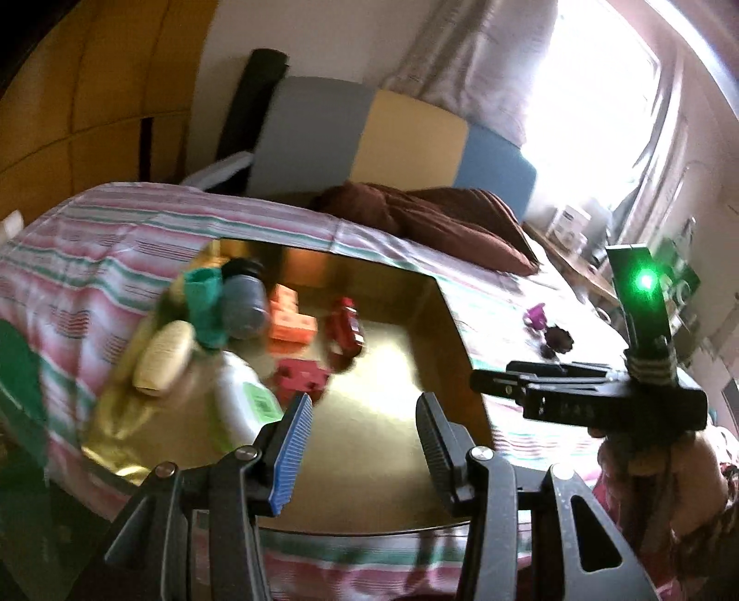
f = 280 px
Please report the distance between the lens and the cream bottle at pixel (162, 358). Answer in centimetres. 17.8 cm.
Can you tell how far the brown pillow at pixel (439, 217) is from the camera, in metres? 0.558 m.
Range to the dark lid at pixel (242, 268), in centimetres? 24.9 cm.
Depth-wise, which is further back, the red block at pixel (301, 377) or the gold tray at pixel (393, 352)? The gold tray.
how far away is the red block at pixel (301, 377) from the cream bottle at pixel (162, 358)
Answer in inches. 4.6 in.
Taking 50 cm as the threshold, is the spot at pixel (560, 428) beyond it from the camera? No.
